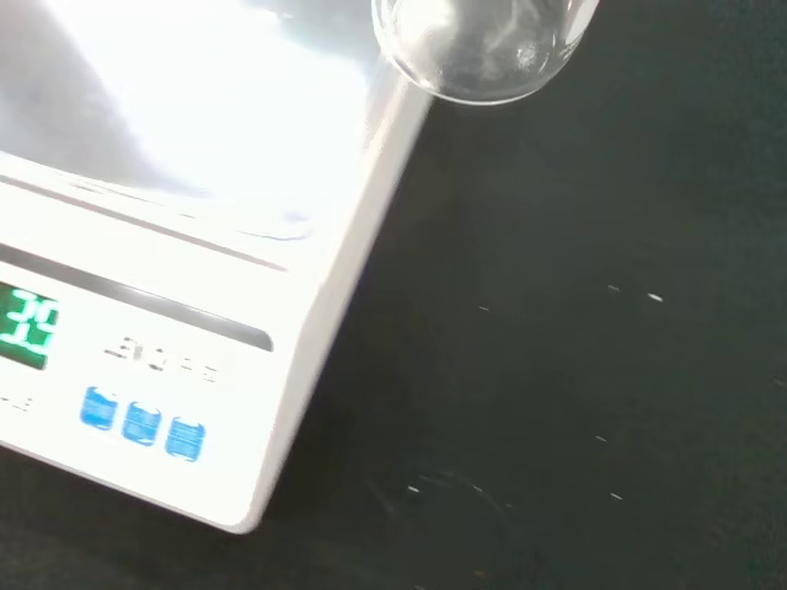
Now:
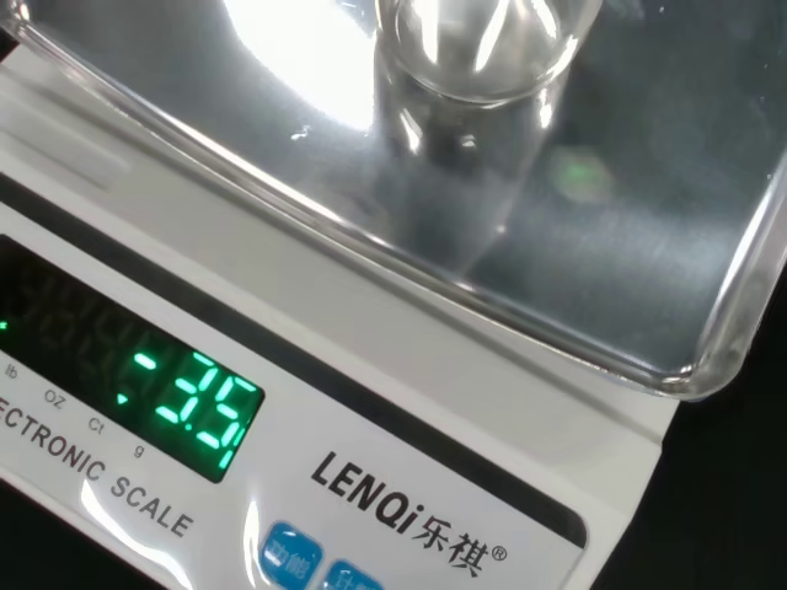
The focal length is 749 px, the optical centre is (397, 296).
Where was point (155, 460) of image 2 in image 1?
[4, 366]
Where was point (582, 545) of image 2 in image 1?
[270, 349]
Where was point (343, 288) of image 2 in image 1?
[105, 230]
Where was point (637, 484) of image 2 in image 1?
[300, 307]
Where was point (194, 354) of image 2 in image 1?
[14, 291]
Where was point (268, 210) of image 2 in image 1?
[50, 193]
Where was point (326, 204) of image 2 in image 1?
[77, 176]
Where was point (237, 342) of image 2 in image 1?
[41, 278]
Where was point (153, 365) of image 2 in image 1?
out of view
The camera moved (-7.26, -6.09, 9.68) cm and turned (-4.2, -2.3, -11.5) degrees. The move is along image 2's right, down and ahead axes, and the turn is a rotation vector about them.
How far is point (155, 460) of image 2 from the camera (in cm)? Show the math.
In image 1: (4, 366)
Lens distortion: small
Corrected for the turn = (4, 366) rotated by (4.2, 2.3, 11.5) degrees = (41, 235)
Parallax in y = 235 - 460 = -225 px
Pixels from centre = 235 - 296 = -61 px
Depth = (focal length × move down - pixels from centre × move ahead) / parallax = (749 × (-6.09) - (-61) × 9.68) / (-225) = (-4561.41 - (-590.48)) / (-225) = -3970.93 / (-225) = 17.6 cm
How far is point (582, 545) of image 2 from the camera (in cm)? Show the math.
In image 1: (270, 349)
Lens distortion: small
Corrected for the turn = (270, 349) rotated by (4.2, 2.3, 11.5) degrees = (298, 271)
Parallax in x = 298 - 582 = -284 px
Pixels from centre = 298 - 397 = -99 px
Depth = (focal length × move right - pixels from centre × move ahead) / parallax = (749 × (-7.26) - (-99) × 9.68) / (-284) = (-5437.74 - (-958.32)) / (-284) = -4479.42 / (-284) = 15.8 cm
